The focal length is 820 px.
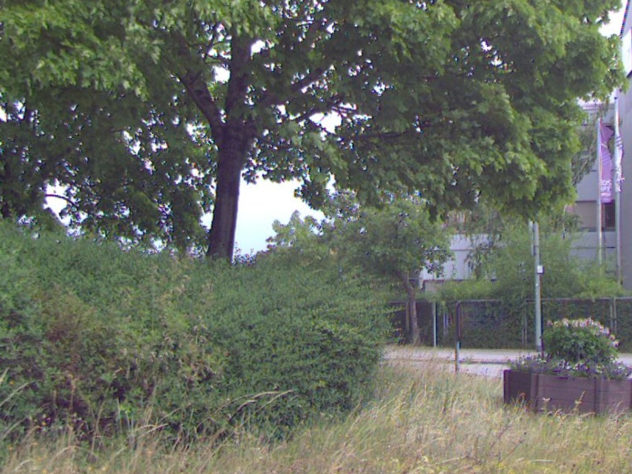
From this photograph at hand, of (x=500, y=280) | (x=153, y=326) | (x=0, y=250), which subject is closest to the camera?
(x=0, y=250)

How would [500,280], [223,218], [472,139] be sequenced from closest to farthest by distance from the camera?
[472,139]
[223,218]
[500,280]

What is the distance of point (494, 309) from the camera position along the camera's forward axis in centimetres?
2866

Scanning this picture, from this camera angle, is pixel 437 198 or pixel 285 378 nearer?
pixel 285 378

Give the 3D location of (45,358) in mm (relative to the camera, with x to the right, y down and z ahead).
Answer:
(-1815, 787, 5497)

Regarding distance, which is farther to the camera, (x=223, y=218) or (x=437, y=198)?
(x=223, y=218)

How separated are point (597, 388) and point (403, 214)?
65.8 ft

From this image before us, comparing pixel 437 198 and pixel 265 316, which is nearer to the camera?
pixel 265 316

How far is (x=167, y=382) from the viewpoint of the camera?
5845 mm

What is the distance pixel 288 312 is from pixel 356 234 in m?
23.6

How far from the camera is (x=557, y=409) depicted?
8.25 m

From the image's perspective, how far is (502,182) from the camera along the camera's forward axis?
8425mm

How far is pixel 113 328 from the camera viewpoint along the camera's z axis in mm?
5752

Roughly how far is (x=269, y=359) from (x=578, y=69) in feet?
15.2

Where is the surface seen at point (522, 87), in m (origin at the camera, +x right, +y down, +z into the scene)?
(2.17, -1.50, 8.71)

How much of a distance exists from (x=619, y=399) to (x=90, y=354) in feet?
18.7

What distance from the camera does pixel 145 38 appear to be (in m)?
6.98

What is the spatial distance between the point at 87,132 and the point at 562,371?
22.3ft

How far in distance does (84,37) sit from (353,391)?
12.9ft

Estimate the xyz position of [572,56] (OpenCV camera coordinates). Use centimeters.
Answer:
(264, -179, 855)

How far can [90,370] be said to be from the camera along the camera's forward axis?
222 inches

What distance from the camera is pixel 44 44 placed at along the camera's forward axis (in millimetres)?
7094

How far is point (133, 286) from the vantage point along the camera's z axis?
21.5 ft
